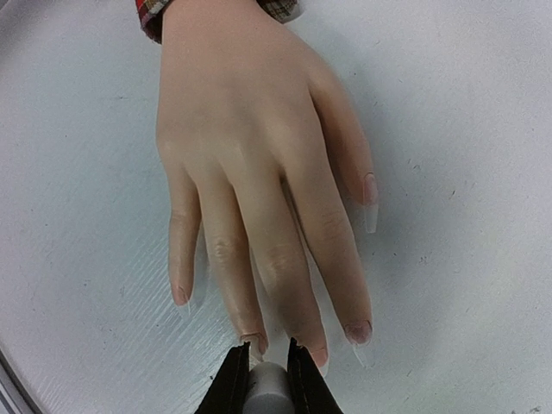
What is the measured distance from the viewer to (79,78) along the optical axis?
16.6 centimetres

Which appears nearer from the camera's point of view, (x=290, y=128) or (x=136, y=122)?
(x=290, y=128)

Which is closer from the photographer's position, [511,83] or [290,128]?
[290,128]

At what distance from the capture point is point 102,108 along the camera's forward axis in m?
0.158

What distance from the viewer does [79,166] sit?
0.505ft

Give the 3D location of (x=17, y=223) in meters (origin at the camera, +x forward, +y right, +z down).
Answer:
(0.155, -0.176, 0.011)

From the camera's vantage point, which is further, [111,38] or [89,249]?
[111,38]

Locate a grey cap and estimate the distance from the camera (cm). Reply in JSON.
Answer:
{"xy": [269, 390], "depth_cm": 6.8}

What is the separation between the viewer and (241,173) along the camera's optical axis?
0.104 meters

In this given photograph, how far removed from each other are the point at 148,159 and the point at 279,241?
0.090 m

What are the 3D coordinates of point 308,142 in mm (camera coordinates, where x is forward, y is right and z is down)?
(106, 14, -24)

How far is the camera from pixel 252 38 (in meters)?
0.114

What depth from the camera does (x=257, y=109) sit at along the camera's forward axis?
105 mm

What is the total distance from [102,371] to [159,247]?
8.5cm

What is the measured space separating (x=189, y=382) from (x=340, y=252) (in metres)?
0.101

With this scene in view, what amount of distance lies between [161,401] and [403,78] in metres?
0.217

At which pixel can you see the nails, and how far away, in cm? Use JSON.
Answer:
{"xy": [358, 331], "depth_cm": 9.9}

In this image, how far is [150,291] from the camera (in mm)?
137

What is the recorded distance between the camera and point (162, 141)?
116 mm
